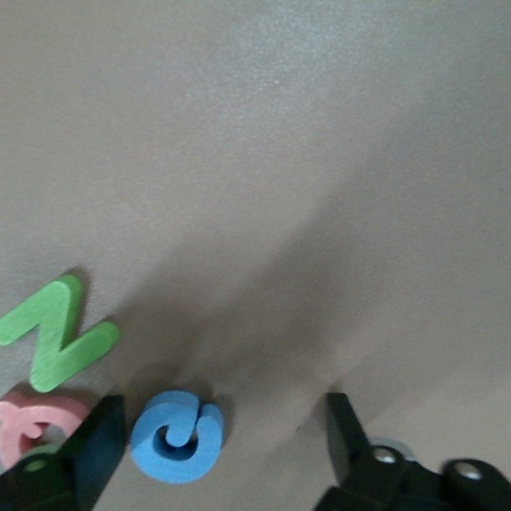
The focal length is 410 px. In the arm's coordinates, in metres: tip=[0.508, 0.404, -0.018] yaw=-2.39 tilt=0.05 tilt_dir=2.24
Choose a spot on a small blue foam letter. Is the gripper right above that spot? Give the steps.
Small blue foam letter: at (176, 458)
Spot straight below the gripper: (225, 407)
Offset right in the image ≈ -0.015 m
Offset up in the image ≈ -0.005 m
Image right, in the arm's axes = (cos(yaw), sin(yaw)) = (cos(-2.39), sin(-2.39)) = (-0.731, -0.683)
Image up, in the arm's axes = (-sin(yaw), cos(yaw)) = (0.683, -0.731)
Move = offset right · image right + offset up · image up = -0.015 · (-0.731, -0.683) + (-0.005) · (0.683, -0.731) = (0.008, 0.014) m
Target = tip + move = (0.508, 0.404) + (0.008, 0.014) = (0.516, 0.418) m
Length of the move = √(0.008² + 0.014²) = 0.016 m
Lined up (within 0.02 m)? 0.016 < 0.02, so yes
